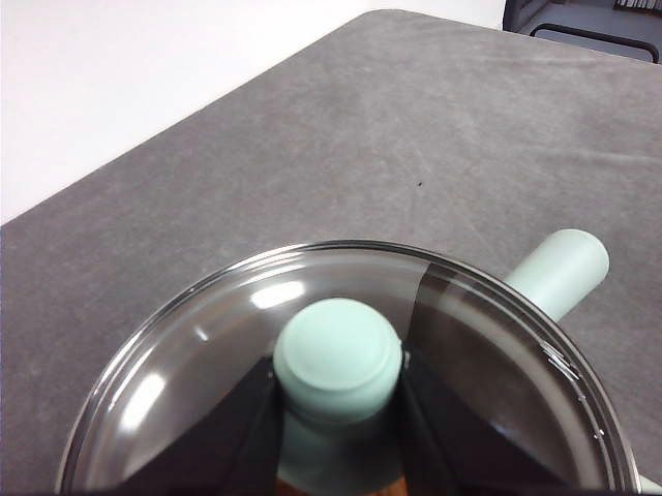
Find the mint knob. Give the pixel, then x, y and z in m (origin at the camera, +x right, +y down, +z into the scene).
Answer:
(337, 357), at (0.000, 0.024, 0.104)

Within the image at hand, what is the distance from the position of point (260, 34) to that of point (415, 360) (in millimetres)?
583

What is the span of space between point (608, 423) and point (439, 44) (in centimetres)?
62.1

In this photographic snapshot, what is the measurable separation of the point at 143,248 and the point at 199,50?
259 mm

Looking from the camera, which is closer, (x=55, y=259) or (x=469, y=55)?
(x=55, y=259)

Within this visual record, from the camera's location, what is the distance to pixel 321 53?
25.90 inches

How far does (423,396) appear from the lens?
91 millimetres

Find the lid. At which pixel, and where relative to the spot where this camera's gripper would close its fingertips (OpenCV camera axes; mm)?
(207, 341), offset (-51, 6, 55)

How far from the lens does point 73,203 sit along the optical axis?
44.9 cm

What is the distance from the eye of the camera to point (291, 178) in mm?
463

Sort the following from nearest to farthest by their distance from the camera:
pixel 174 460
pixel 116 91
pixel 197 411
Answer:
pixel 174 460, pixel 197 411, pixel 116 91

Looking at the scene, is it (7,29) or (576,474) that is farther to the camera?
(7,29)

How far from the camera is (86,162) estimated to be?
1.568 ft

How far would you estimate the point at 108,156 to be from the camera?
49.5cm

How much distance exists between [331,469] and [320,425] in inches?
0.54

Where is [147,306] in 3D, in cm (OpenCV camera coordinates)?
(-14.6, 4.4, 35.8)

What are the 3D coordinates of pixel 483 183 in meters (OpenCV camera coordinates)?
(0.137, -0.062, 0.444)

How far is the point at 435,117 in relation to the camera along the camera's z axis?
0.529 m

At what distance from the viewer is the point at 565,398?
0.150m
